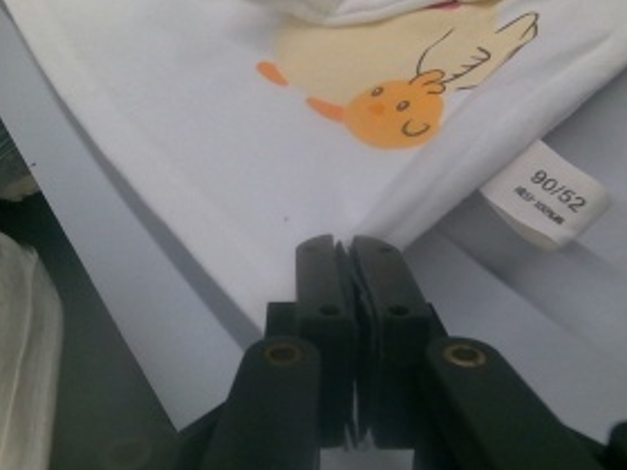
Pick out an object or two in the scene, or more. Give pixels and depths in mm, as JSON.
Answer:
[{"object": "size tag", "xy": [545, 193], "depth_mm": 105}]

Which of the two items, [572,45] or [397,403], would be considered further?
[572,45]

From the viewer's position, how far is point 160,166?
0.166m

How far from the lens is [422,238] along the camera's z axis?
128mm

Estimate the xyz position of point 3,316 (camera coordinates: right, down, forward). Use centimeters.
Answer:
(-14.9, 3.9, 22.6)

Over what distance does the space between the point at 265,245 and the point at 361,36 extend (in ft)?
0.306

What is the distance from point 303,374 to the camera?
66 millimetres

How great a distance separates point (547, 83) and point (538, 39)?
0.032 meters

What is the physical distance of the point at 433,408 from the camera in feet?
0.219

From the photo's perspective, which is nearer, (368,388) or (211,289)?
(368,388)

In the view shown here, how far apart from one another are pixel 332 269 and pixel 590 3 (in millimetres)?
127

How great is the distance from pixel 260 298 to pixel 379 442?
0.049 m

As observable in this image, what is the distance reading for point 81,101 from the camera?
0.190 meters

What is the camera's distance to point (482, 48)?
6.26 inches

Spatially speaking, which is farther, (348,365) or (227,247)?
(227,247)

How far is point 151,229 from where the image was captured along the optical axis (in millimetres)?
162

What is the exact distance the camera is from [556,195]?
4.06 inches

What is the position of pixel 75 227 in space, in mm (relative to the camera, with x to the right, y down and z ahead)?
(-85, -3, 170)
